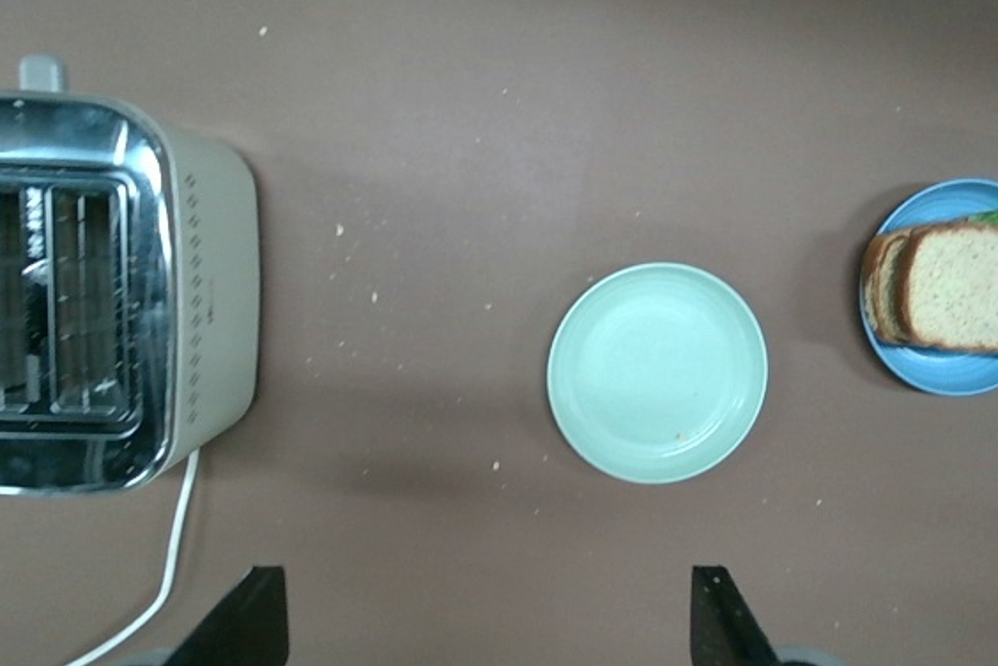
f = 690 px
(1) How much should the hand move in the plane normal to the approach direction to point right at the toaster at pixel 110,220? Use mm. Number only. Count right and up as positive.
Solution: (-269, 103)
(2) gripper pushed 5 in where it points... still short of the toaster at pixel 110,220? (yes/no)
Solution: Yes
